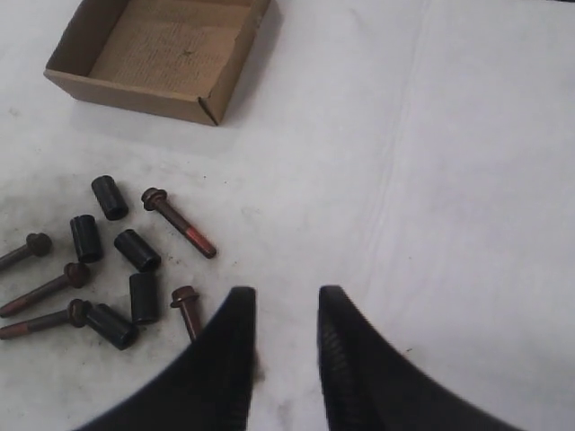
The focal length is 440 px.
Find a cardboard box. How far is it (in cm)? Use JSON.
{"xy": [136, 94], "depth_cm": 35.9}
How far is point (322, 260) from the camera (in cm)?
30.9
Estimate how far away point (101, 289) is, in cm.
33.3
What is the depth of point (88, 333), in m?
0.322
